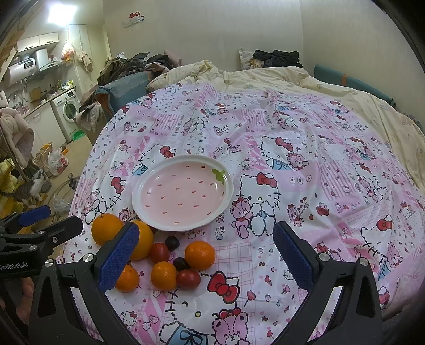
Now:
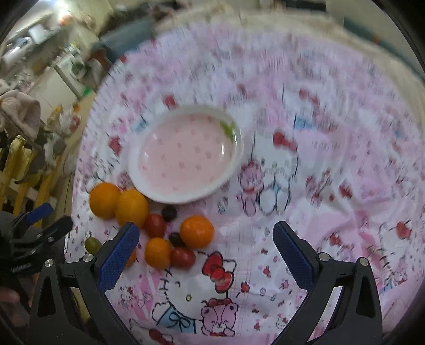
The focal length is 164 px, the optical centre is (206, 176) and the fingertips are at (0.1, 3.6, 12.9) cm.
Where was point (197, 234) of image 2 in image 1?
[201, 254]
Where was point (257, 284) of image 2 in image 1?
[261, 291]
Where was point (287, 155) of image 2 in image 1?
[269, 191]
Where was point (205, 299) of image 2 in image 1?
[215, 312]
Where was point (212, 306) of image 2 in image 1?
[223, 318]
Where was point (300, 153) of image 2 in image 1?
[279, 189]
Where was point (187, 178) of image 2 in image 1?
[186, 214]
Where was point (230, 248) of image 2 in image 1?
[231, 267]
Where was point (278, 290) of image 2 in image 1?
[282, 296]
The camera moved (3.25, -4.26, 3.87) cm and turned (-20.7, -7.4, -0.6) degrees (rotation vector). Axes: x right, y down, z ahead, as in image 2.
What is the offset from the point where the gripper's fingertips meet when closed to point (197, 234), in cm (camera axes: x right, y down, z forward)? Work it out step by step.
Same point in image 1: (201, 254)
Lens distortion: too large to triangulate
Depth ≈ 18.7 cm
Right of the camera ≈ -1.0 cm
Down from the camera ≈ 6.8 cm
From the fingertips = (right, down, depth) - fingertips = (-1.0, 6.8, 18.7) - (0.1, 3.6, 12.9) = (-1.1, 3.2, 5.8) cm
Would closing now pinch that exact spot? no
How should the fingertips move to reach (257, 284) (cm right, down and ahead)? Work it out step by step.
Same point in image 1: (261, 291)
Lens distortion: too large to triangulate
Depth ≈ 15.3 cm
Right of the camera ≈ 5.9 cm
Down from the camera ≈ 12.4 cm
From the fingertips = (right, down, depth) - fingertips = (5.9, 12.4, 15.3) - (0.1, 3.6, 12.9) = (5.8, 8.8, 2.4) cm
Would closing now pinch that exact spot? no
